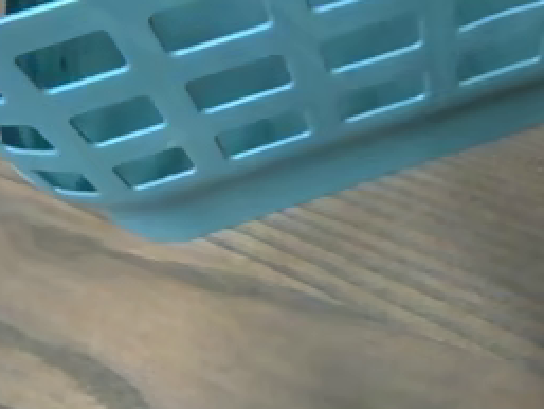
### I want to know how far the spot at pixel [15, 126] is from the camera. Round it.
19 cm

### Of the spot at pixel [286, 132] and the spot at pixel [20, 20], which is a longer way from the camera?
The spot at pixel [286, 132]

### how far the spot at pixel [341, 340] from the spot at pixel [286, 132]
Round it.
7 cm

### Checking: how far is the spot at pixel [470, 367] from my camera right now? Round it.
20 cm

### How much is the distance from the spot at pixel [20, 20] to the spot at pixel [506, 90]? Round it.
14 cm

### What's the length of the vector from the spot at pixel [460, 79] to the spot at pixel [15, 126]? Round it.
12 cm

